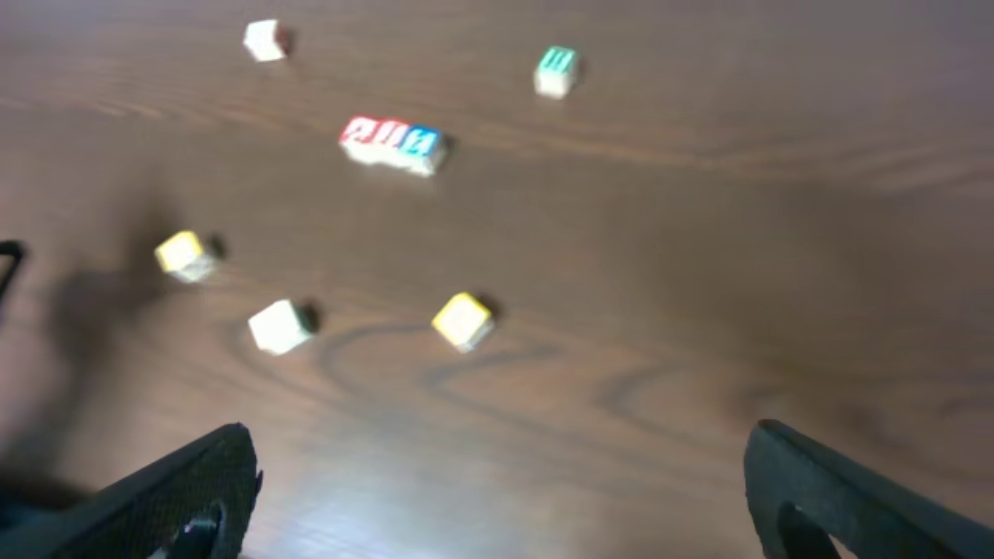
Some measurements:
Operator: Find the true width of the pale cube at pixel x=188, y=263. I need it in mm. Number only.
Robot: 39
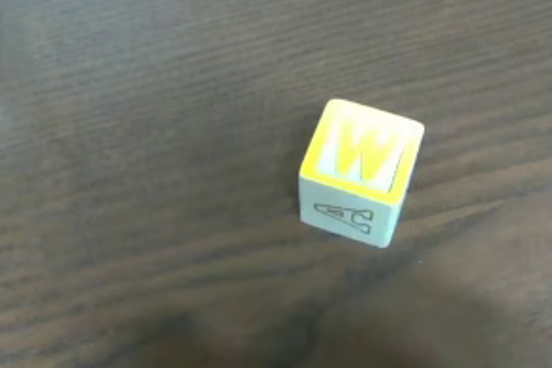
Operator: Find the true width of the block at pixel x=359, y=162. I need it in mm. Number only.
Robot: 29
